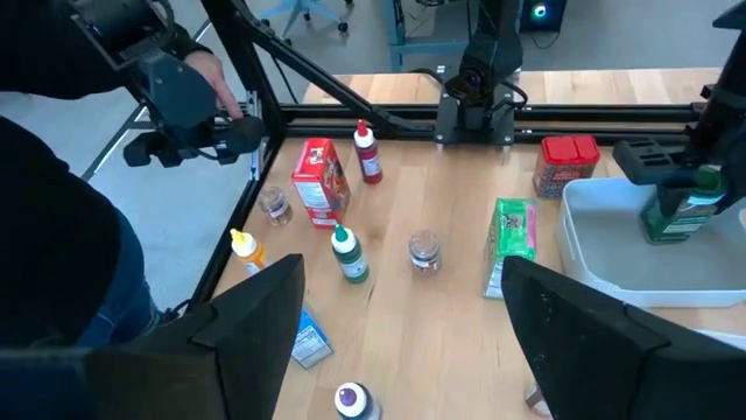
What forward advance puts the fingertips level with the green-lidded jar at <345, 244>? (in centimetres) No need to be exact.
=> 31 centimetres
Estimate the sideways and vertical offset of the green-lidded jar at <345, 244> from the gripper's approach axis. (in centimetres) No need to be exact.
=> left by 4 centimetres, then down by 14 centimetres
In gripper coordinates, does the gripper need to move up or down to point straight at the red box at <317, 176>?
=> down
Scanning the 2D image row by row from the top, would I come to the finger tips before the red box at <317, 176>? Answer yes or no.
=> no
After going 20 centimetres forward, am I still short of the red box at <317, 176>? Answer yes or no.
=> yes
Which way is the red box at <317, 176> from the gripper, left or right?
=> left
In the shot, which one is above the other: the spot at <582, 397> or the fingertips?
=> the fingertips
